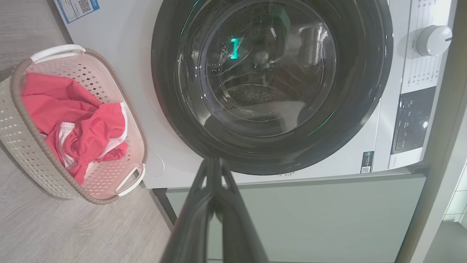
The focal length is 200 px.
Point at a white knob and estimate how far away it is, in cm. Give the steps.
Location: (433, 40)
Endpoints: (433, 25), (433, 56)
Apparent size = 56 − 25 = 31 px
True size ≈ 5.8 cm
Depth = focal length × true size ÷ apparent size = 200 × 5.8 ÷ 31 = 37.4 cm
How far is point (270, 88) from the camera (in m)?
0.49
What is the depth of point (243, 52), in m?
0.47
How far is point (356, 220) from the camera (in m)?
0.63
